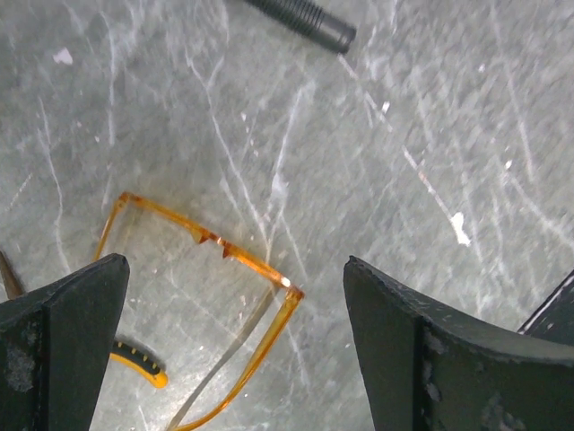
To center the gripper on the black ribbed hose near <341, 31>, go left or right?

My answer: right.

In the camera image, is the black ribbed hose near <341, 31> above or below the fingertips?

In the camera image, the black ribbed hose near <341, 31> is above the fingertips.

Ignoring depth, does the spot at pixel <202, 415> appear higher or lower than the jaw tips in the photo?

In the photo, the spot at pixel <202, 415> appears lower than the jaw tips.

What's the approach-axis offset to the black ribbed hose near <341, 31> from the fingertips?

22.5 cm.

